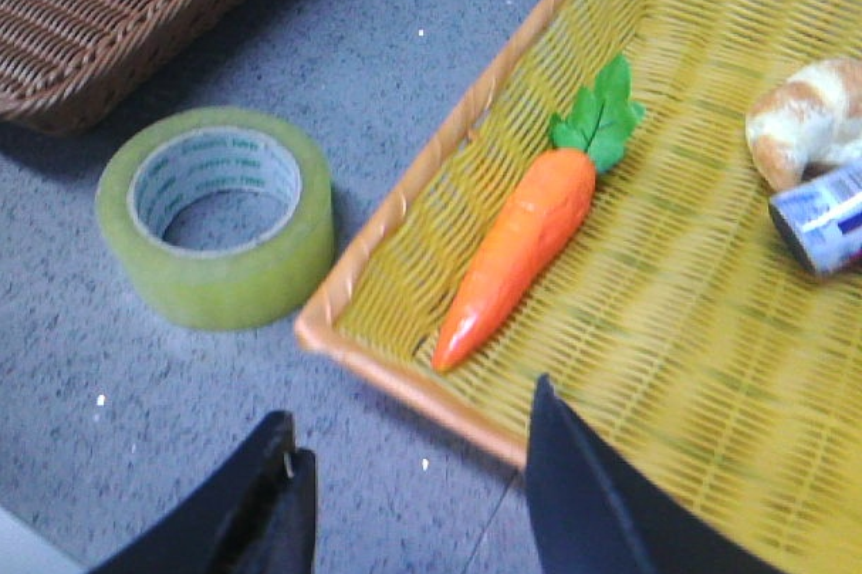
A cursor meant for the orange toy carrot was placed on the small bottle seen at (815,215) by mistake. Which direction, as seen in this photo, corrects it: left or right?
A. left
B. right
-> A
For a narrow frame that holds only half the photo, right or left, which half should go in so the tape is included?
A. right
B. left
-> B
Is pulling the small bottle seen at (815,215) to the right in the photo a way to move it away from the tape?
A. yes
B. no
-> A
